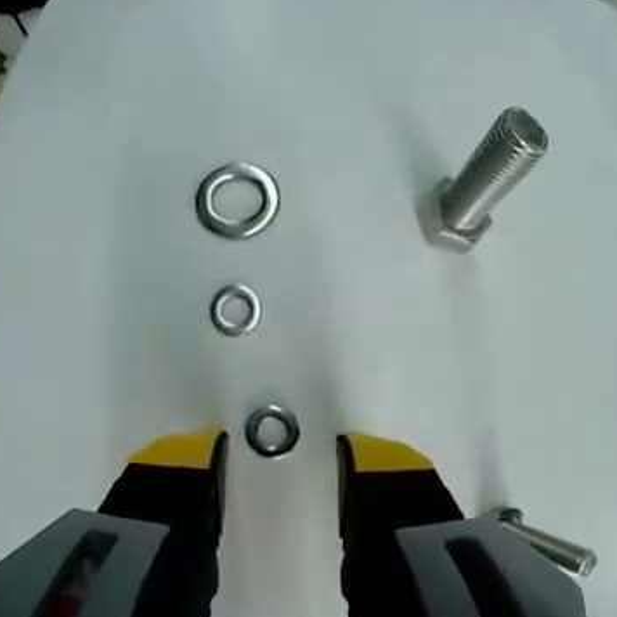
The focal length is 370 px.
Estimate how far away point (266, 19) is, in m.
0.196
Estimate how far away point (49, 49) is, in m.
0.200
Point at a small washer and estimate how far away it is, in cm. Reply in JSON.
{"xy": [236, 229], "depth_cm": 14.6}
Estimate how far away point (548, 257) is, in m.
0.141
